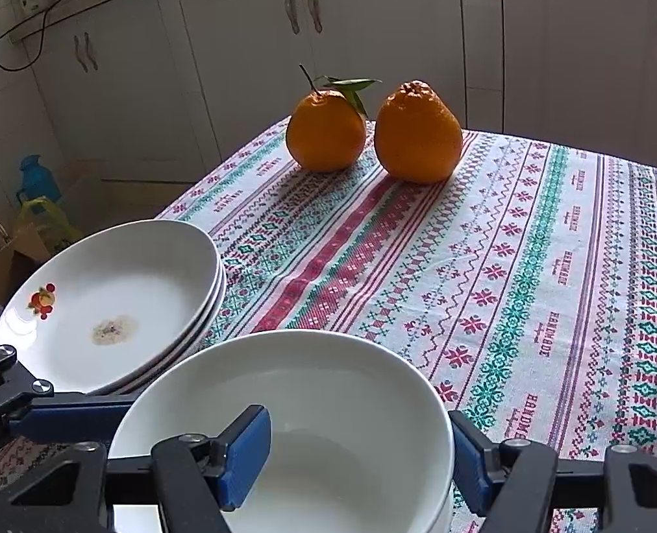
[request] So how far away from us is point (212, 290) in this picture, in m? Number only.
[reply] 0.290
[request] So how far away from us is point (489, 48) in this picture, in m? Number only.
[reply] 0.928
[request] So how far away from us is point (70, 76) in this picture, in m? Number only.
[reply] 1.488
[request] So how far away from us is point (535, 303) in this picture, in m? Number only.
[reply] 0.304
[request] So how far away from us is point (618, 377) in this picture, in m? Number only.
[reply] 0.244
